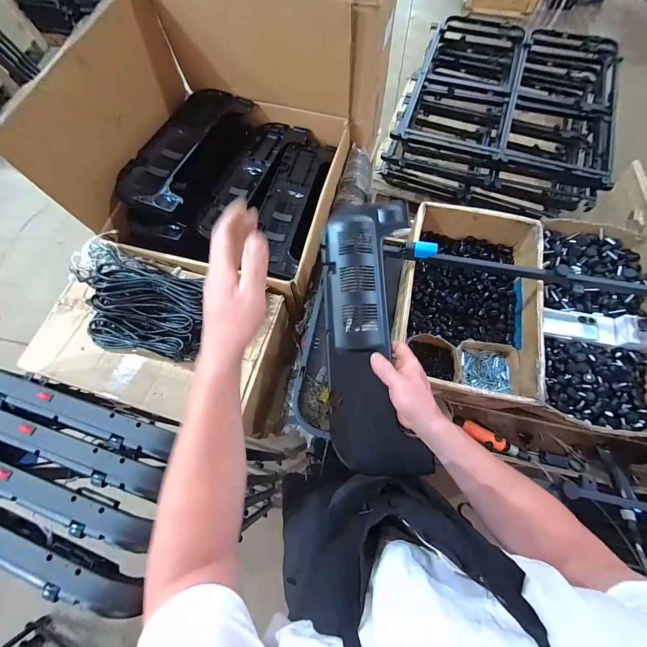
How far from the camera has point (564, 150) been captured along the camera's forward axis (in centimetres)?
181.2

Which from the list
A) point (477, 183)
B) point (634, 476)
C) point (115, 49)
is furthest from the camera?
point (477, 183)

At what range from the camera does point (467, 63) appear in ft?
6.357

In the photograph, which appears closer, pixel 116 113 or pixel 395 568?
pixel 395 568

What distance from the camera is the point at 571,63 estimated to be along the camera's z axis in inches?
72.31

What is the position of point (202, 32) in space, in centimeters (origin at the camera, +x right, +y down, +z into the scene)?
(-31.3, -75.4, 74.9)

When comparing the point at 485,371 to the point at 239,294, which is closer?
the point at 239,294

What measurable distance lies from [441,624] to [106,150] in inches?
40.65

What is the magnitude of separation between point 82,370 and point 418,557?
0.753 metres

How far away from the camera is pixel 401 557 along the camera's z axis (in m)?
0.312

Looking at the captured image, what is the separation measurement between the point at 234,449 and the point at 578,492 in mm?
628

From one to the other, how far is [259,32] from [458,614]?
1.124m

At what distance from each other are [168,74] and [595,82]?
8.009ft

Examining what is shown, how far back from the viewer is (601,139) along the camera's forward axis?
1540mm

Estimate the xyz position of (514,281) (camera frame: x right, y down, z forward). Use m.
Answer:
(0.578, -0.126, 0.874)

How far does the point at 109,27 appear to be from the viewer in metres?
0.636

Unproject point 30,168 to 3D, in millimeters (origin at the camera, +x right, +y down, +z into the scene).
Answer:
(-568, -301, 561)

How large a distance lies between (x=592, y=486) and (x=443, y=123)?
2.065 metres

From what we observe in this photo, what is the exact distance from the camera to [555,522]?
14.48 inches

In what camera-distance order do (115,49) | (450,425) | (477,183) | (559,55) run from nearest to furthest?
(450,425) → (115,49) → (477,183) → (559,55)

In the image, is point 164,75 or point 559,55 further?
point 559,55

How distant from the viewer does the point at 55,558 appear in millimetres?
421

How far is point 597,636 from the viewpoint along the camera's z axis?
0.713 feet
